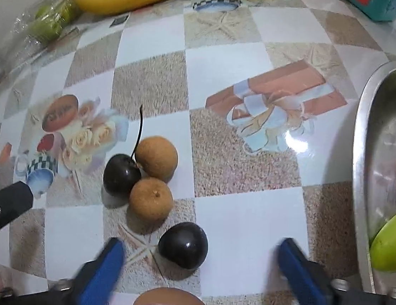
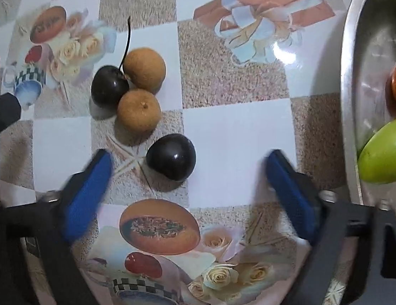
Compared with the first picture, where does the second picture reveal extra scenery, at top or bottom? Bottom
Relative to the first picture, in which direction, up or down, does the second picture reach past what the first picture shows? Down
